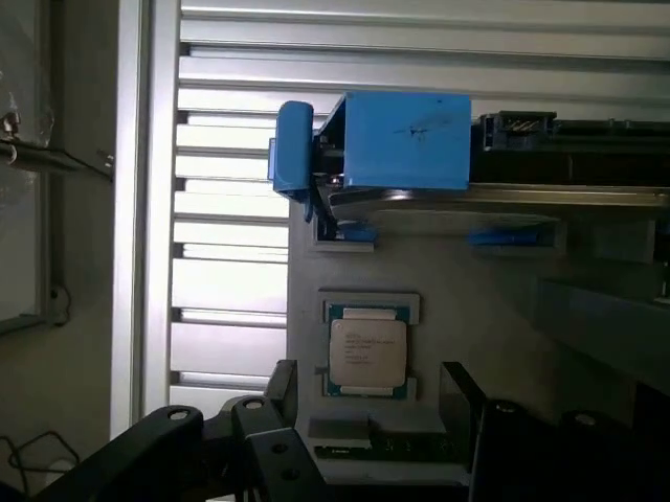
Operator: So which is further, the spot at pixel (563, 151) or the spot at pixel (143, 375)?
Robot: The spot at pixel (143, 375)
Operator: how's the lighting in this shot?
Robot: it's uneven, with bright glare on the metal slats left of the middle and a much darker area toward the lower right.
Operator: what is distance between the spot at pixel (353, 407) and the cpu at (365, 350)
Robot: 4.0 centimetres
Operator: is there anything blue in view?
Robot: yes, there's a bright blue part near the top middle, plus some smaller blue bits below it.
Operator: Give me the range from the camera to the spot at pixel (87, 413).
Robot: 111.1 centimetres
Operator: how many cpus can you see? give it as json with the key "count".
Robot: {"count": 1}
